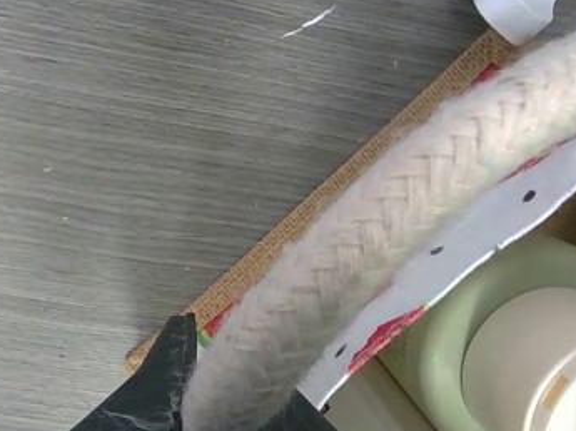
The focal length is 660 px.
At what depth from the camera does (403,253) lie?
67 millimetres

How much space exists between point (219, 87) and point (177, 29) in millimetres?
29

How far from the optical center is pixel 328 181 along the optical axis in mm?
297

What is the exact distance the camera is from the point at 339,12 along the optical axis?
0.28 meters

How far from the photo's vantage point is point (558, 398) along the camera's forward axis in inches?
6.11

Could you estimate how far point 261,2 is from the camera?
27.7 centimetres

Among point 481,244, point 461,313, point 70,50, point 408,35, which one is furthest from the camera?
point 408,35

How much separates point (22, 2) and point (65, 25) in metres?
0.02

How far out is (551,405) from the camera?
0.16 m

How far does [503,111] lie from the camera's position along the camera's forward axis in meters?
0.07

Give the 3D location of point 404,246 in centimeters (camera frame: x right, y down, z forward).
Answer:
(1.1, 0.3, 6.7)

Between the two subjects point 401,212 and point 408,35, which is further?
point 408,35

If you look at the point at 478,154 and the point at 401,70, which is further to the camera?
the point at 401,70

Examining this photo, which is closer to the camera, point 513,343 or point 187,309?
point 513,343

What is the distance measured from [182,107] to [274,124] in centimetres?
4.0

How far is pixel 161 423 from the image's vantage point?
8.4 centimetres

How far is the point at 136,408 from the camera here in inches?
3.51

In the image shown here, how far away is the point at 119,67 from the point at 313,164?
93 mm

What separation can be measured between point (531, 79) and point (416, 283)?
0.313 feet

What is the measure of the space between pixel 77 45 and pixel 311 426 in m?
0.22

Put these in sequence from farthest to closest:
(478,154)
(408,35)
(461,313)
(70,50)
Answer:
(408,35) → (70,50) → (461,313) → (478,154)

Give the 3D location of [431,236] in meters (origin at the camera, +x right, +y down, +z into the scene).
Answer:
(0.014, 0.002, 0.067)

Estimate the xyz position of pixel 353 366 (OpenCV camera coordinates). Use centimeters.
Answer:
(1.5, 3.5, 15.2)
